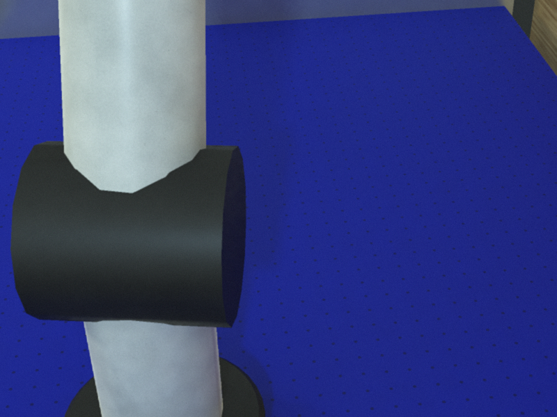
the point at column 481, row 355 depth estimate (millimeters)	707
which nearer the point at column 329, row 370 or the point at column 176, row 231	point at column 176, row 231
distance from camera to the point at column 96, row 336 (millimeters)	542
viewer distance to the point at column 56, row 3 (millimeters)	1164
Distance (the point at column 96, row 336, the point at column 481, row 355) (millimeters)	307
